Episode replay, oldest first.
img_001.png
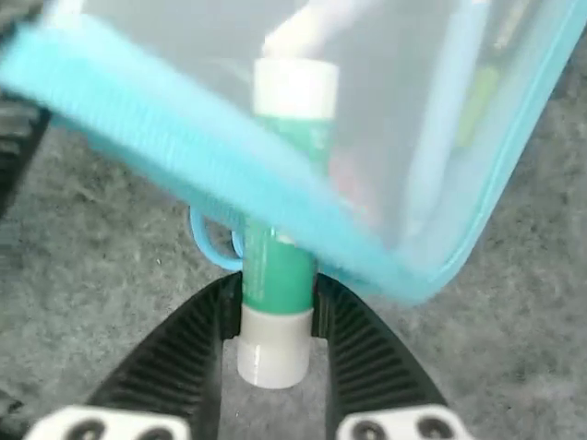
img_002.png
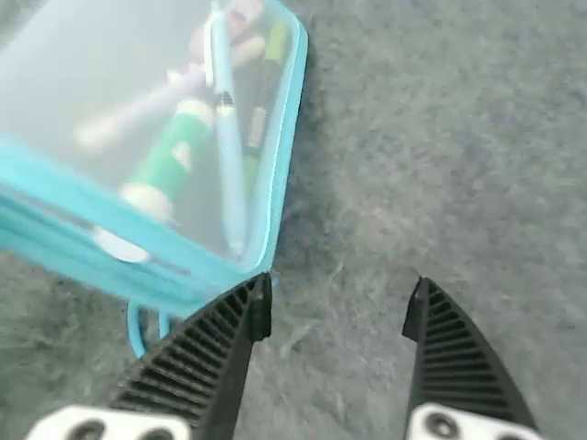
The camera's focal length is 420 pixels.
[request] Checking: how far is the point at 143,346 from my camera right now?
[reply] 24.3 cm
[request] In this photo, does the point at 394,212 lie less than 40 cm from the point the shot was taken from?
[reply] yes
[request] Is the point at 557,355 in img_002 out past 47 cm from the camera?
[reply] no
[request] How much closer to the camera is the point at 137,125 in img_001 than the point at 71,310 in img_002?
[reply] 14.8 cm
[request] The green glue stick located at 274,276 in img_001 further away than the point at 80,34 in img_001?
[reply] yes
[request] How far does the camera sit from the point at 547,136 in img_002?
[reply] 29.3 cm
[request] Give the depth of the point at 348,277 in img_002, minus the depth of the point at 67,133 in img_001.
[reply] 7.7 cm
